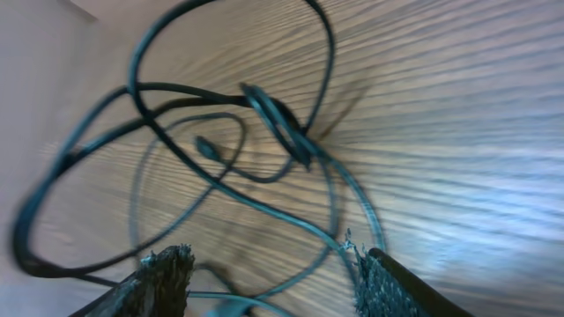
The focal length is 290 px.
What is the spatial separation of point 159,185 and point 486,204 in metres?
0.321

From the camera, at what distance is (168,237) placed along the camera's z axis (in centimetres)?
30.1

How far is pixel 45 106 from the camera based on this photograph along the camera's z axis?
0.792m

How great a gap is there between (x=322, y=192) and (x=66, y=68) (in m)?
0.939

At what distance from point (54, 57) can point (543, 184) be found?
1.054 metres

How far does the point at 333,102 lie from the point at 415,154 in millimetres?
76

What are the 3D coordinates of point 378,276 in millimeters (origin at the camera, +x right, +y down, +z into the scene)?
(29, 35, 83)

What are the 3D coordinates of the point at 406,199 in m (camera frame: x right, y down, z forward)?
(0.076, 0.025, 0.170)

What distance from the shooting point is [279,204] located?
0.226 meters

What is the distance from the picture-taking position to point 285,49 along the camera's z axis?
0.910ft

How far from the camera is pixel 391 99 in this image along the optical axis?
0.195m

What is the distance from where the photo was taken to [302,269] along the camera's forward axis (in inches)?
7.78

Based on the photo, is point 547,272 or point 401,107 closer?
point 547,272

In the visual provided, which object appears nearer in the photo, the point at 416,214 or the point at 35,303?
the point at 416,214

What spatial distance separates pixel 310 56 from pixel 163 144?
221 millimetres

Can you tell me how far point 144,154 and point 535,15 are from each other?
0.409m

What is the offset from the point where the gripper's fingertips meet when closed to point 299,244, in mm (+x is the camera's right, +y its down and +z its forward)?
(14, 28, 110)

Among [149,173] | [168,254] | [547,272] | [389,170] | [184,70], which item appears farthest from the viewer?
[184,70]

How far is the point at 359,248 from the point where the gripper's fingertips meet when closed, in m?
0.100

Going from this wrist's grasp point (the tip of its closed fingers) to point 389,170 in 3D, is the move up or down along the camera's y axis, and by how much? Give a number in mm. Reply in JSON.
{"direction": "up", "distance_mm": 26}

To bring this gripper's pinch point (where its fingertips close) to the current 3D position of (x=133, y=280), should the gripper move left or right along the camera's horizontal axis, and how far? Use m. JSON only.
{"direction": "left", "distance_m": 0.034}

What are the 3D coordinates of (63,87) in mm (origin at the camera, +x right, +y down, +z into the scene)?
(-625, -201, 820)

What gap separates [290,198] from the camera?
222mm

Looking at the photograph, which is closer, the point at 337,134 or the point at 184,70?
the point at 337,134

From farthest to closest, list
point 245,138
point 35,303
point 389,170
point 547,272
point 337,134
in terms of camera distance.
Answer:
point 35,303 → point 245,138 → point 337,134 → point 389,170 → point 547,272

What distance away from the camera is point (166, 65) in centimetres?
43.2

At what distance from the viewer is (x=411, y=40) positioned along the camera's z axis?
19.8 centimetres
